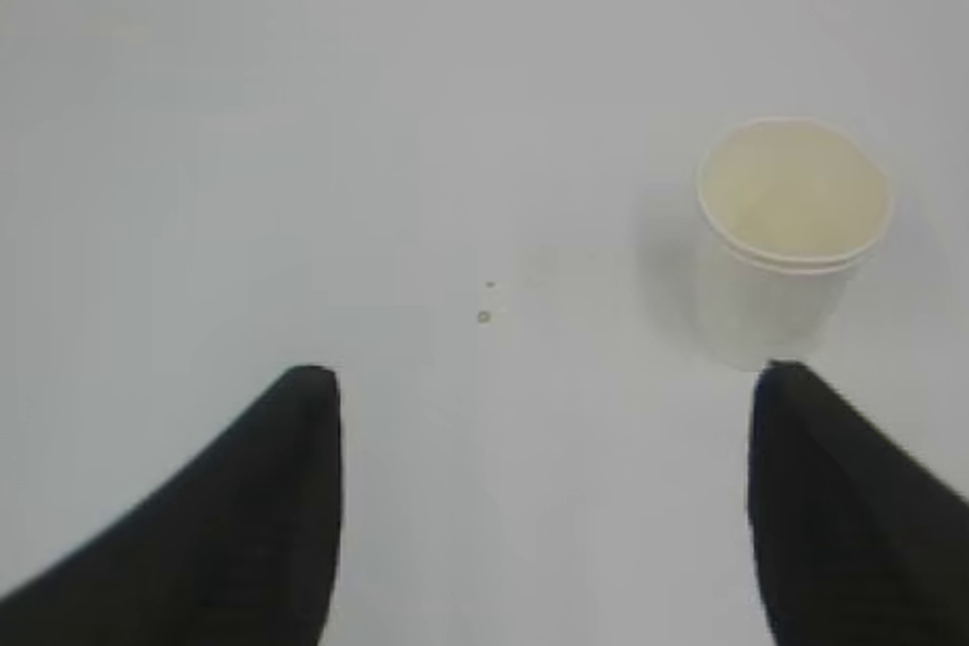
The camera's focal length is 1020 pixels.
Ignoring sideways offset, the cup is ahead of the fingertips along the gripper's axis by 0.296m.
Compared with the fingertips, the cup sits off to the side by 0.107m to the right.
